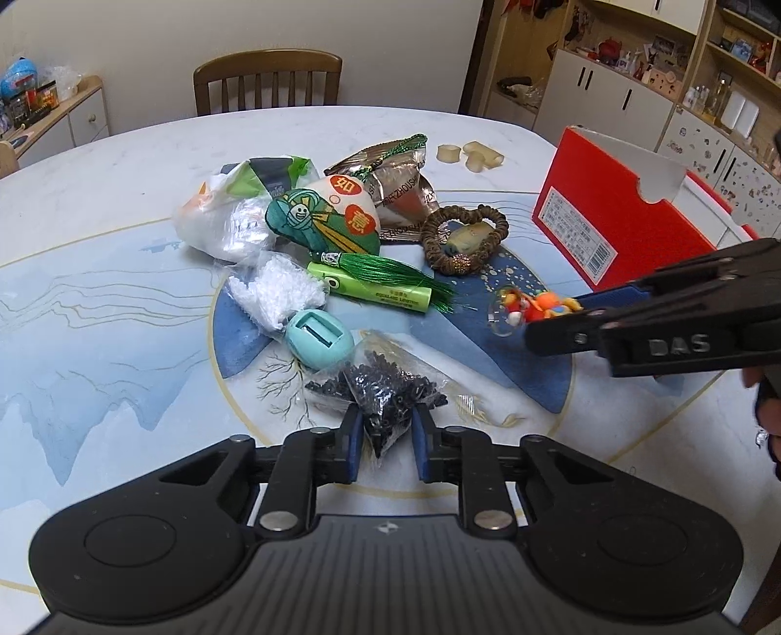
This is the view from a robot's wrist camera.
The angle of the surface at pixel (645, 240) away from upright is 0 deg.
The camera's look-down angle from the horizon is 48 deg.
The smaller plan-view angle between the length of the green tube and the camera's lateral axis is 10 deg.
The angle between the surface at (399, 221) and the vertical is 8 deg.
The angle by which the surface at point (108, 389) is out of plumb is 90 deg.
